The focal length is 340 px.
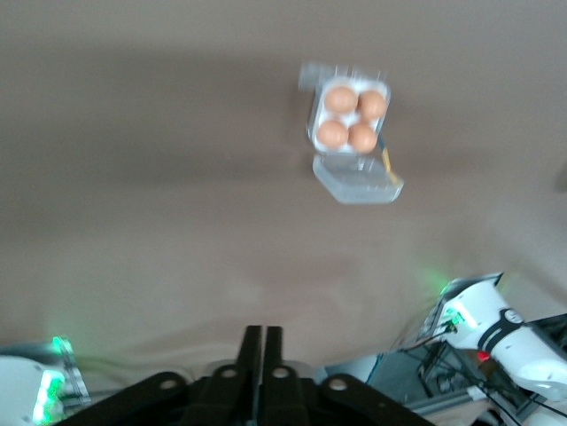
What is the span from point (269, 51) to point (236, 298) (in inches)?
17.13

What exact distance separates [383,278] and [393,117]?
14.94 inches

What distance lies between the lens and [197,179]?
495mm

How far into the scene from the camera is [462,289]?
92.6cm

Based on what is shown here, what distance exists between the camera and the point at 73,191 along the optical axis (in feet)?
1.462

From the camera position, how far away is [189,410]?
9.1 cm

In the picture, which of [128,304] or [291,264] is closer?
[128,304]

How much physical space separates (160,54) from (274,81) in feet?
0.467

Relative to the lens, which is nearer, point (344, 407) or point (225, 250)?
point (344, 407)

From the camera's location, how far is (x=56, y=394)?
0.605 m

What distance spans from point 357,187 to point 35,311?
0.521 m

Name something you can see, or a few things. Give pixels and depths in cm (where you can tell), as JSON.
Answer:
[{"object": "lid", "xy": [357, 180]}, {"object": "box", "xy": [348, 116], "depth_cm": 46.1}]

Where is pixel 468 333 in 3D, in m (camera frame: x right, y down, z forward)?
(0.465, 0.297, 0.870)

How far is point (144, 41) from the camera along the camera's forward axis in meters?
0.381

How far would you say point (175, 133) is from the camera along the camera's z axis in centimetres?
44.9

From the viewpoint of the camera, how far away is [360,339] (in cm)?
89.6

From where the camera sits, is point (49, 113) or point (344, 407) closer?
point (344, 407)

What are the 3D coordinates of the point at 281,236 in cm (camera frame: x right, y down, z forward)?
(-0.9, 3.5, 60.9)
